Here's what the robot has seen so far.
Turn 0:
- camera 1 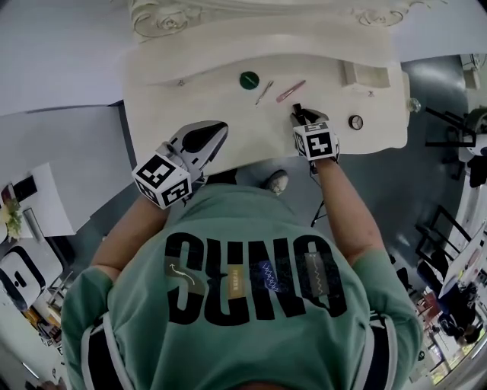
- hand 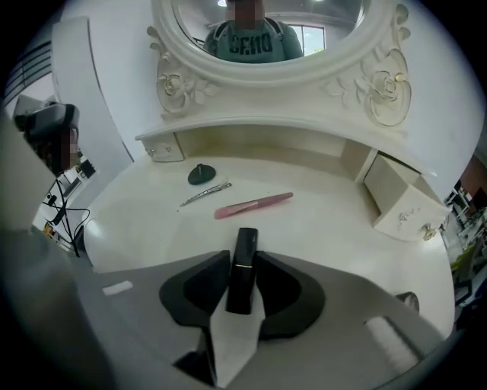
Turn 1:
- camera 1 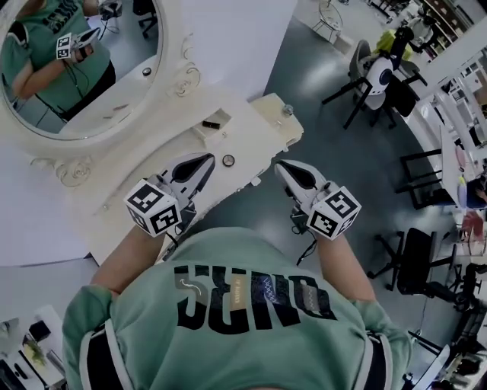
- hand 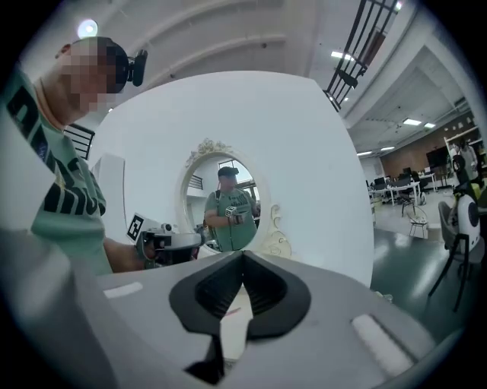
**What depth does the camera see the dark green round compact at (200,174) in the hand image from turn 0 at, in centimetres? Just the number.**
20.1

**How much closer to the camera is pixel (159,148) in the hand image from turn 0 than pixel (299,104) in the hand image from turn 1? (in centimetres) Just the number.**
32.8

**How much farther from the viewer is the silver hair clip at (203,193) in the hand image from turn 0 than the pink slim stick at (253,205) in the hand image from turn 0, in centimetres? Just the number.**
3.0

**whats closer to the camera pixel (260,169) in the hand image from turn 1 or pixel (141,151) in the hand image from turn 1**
pixel (260,169) in the hand image from turn 1

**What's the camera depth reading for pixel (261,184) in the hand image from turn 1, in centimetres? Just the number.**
55.4

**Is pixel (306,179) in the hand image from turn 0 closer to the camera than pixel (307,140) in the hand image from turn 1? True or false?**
True.

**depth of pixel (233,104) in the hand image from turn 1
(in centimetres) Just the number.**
63.1

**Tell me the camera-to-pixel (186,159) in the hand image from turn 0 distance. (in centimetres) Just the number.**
26.4

